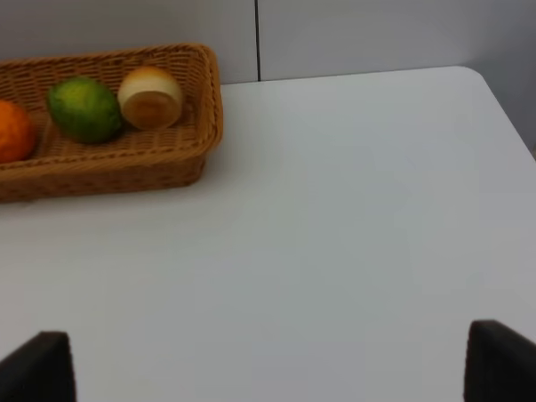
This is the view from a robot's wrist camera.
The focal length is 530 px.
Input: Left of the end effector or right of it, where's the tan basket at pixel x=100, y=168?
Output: left
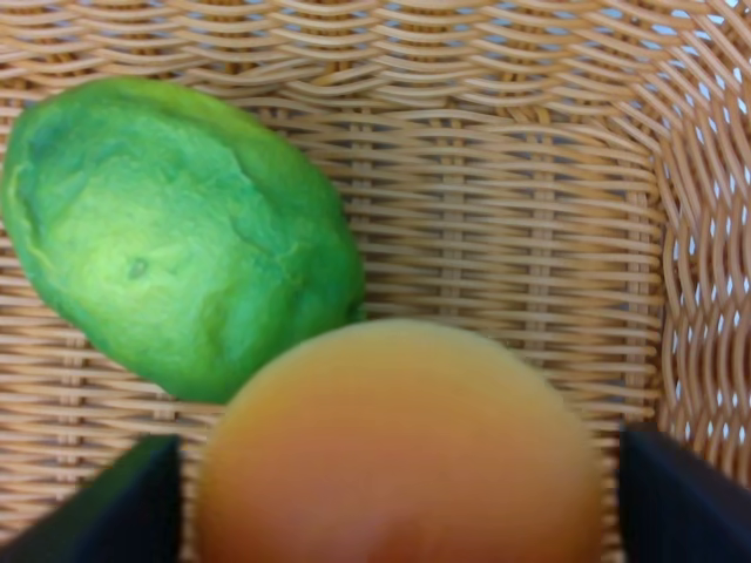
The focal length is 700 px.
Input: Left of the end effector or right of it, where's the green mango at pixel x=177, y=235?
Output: left
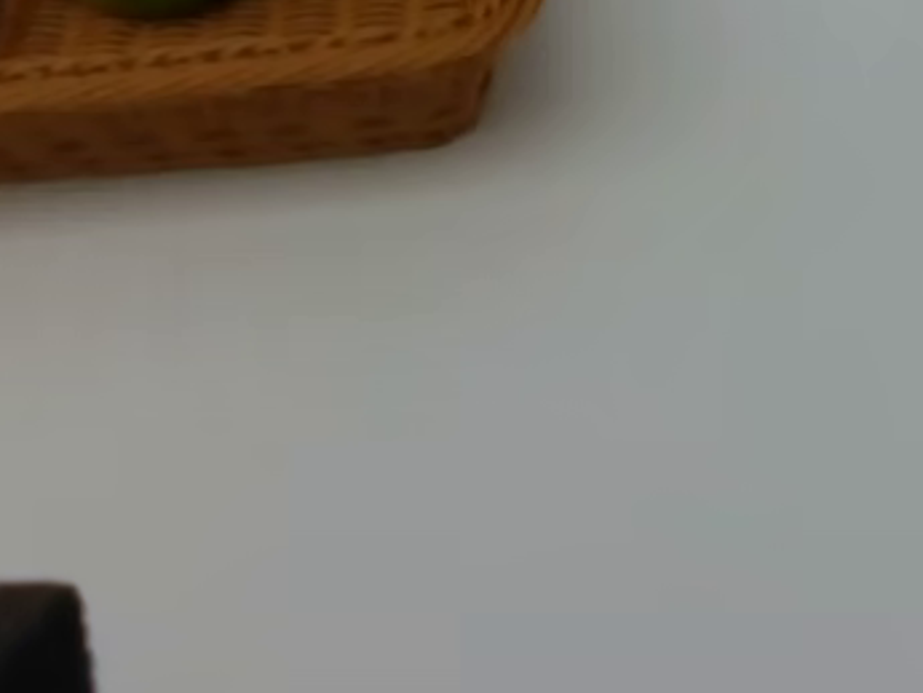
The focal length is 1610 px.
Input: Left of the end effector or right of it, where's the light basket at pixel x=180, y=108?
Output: left
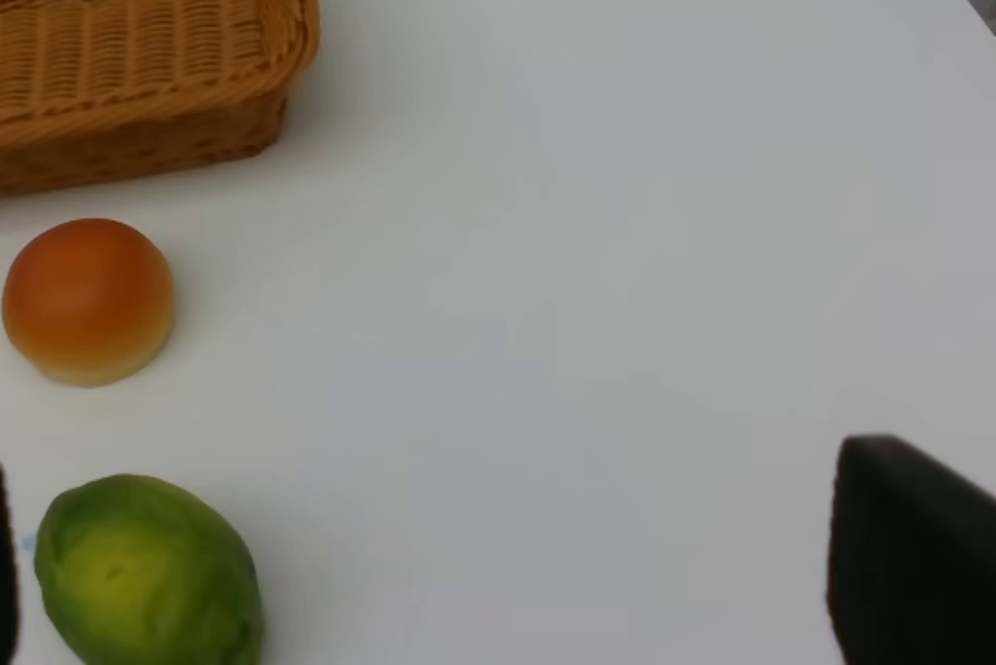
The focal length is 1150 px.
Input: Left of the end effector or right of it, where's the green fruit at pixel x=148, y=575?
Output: left
